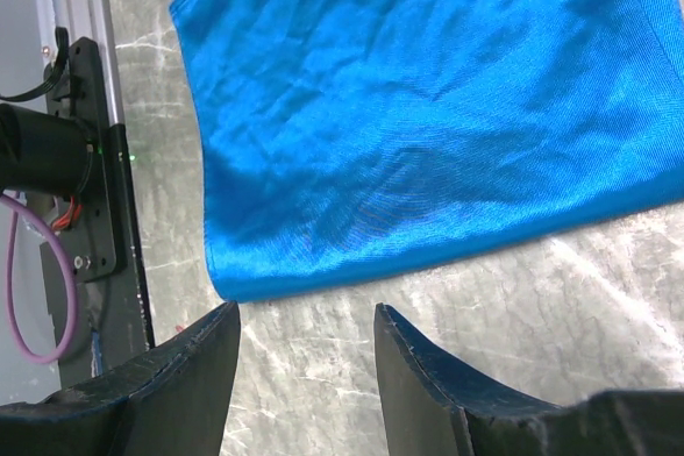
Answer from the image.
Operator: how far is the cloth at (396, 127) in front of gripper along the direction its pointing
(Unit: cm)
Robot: 12.6 cm ahead.
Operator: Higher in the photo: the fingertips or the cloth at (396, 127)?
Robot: The cloth at (396, 127) is higher in the photo.
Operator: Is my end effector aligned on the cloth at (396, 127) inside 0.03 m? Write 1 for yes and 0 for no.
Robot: 0
